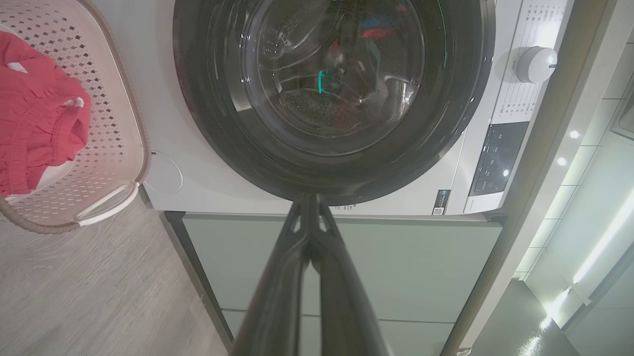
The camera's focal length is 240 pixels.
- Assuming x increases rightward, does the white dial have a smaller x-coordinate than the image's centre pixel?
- No.
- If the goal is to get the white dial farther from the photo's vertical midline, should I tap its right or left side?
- Left.
